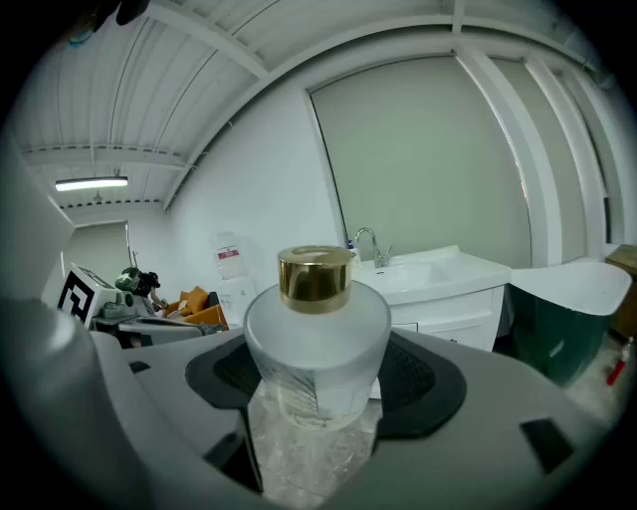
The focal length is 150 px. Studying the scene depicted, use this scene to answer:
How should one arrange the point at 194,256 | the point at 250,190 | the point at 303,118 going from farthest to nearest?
the point at 194,256
the point at 250,190
the point at 303,118

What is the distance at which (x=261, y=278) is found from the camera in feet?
4.778

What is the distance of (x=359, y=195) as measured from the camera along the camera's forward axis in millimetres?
1096

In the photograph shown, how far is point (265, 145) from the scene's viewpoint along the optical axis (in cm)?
124.1

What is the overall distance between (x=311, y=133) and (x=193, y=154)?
199.9 cm

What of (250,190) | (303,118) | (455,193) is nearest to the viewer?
(455,193)

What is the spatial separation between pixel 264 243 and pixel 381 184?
113.1cm

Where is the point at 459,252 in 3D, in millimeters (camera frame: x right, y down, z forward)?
(842, -7, 714)

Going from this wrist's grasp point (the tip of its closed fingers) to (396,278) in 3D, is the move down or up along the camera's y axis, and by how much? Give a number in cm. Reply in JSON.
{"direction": "down", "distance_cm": 8.7}

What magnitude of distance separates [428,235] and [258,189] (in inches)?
59.14

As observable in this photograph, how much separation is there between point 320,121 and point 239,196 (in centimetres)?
112.8

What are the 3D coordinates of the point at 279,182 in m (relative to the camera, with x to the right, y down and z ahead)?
(-0.354, -0.618, 1.216)

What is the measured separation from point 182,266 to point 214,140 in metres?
2.591

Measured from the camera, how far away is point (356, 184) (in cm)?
109.5

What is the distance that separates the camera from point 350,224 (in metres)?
1.159

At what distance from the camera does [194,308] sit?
1.839 metres

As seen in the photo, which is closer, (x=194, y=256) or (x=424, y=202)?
(x=424, y=202)

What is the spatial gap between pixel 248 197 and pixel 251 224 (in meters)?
0.284

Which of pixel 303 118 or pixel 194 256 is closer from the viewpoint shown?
pixel 303 118

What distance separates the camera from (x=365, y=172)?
3.443ft

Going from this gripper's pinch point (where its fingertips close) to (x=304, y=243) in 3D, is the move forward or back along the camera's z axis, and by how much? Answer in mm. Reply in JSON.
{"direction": "forward", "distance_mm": 1076}

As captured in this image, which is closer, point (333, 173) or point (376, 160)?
point (376, 160)

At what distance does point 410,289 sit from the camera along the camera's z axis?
0.466 m

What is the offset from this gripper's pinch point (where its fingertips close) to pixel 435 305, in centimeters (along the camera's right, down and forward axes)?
(41.1, 12.8, 32.8)

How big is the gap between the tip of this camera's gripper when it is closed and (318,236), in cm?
103.1

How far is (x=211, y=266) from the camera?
1919 millimetres

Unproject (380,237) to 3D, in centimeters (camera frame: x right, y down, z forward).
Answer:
(45.3, -11.9, 106.8)
